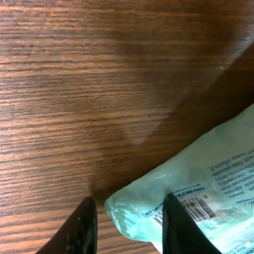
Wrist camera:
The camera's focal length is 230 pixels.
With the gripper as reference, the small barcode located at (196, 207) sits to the right.
